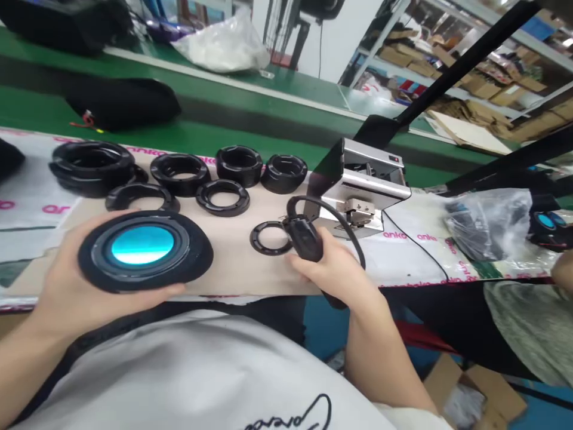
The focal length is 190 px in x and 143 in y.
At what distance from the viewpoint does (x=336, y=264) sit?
8.77 inches

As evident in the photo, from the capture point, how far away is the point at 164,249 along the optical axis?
153 mm

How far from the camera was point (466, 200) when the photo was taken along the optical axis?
1.516 feet

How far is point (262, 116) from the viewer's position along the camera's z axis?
52.4 cm

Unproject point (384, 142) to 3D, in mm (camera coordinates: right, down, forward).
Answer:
(242, -241, 449)

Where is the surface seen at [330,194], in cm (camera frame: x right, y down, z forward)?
(7.3, -4.6, 30.5)

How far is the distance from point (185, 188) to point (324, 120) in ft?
1.719

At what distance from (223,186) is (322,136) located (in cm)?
38.5

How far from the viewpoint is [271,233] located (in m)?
0.334

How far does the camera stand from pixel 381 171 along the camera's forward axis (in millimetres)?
345

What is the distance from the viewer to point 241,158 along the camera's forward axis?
35.5cm

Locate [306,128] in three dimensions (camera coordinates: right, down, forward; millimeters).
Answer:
(60, -340, 543)

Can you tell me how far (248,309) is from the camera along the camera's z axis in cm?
40.9

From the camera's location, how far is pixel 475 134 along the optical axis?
0.900m

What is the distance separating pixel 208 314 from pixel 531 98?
129.46 inches
